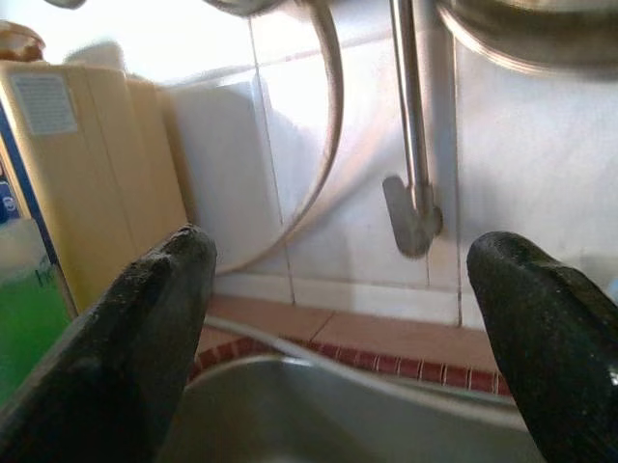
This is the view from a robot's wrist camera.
i need the depth for the point at (422, 270)
Use centimeters. Tell me briefly. Roughly 37.8 cm from the viewpoint.
Compute the depth of the point at (416, 104) in camera coordinates. Use centimeters. Tell me briefly. About 30.8 cm from the camera.
Camera-to-point at (499, 178) range (centimeters)? Answer in a sentence. The depth is 32.3 cm.
Between the point at (499, 178) and the point at (323, 357), how far is it (centimeters)? Tell me briefly. Roughly 21.8 cm in a straight line.
